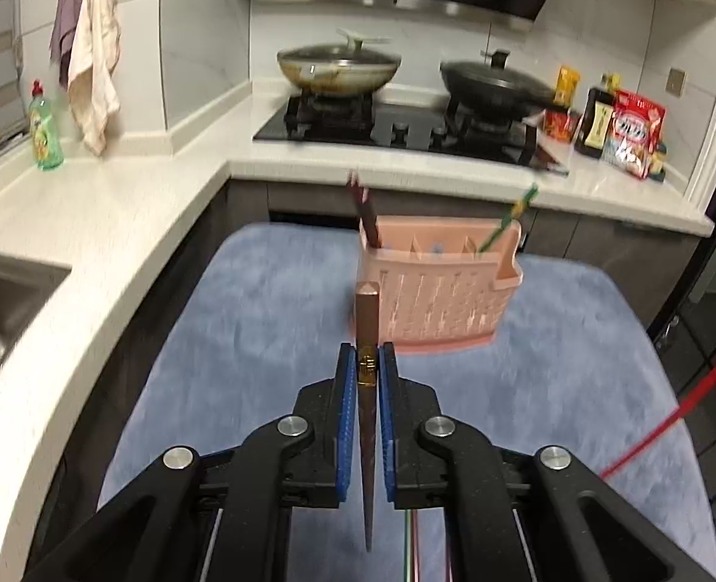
**Point 634,340 is how far from the camera? (Unit: metres) Leave out the unit.**
0.475

**How far back from the lens is point 565,341? (Unit: metres) Leave out the unit.**
0.473

**Compare the depth of the pink basket located at 436,302 and point 673,315; which is closer to the camera?**
pink basket located at 436,302

**Determine the distance from point 304,179 to the pink basket located at 436,302. (Unit: metres) Leave out the unit.**
0.449

**What's nearer the camera in this picture, point 498,77 or point 238,85?**
point 498,77

